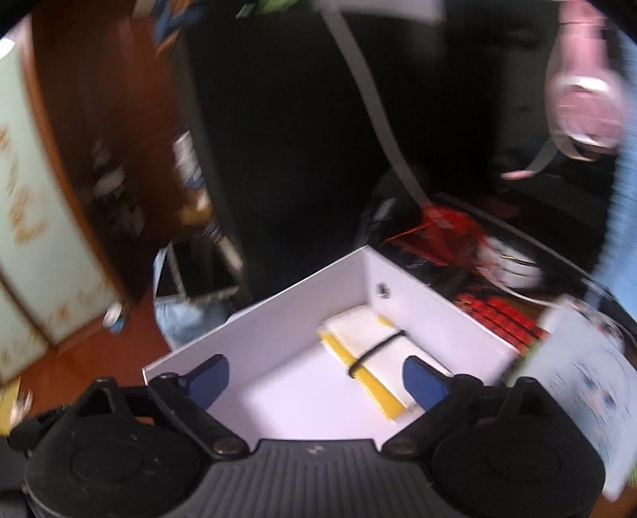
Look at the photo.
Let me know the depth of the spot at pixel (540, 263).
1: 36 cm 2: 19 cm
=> 1: 36 cm
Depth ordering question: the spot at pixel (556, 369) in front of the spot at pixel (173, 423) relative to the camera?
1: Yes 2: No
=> 2: No
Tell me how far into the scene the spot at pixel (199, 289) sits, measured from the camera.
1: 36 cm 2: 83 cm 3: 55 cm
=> 1: 36 cm
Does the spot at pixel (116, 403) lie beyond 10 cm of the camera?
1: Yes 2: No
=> 2: No
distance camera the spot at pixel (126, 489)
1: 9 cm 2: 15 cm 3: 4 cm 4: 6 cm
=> 3: 4 cm
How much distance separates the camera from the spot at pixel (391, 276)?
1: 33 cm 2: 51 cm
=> 1: 33 cm
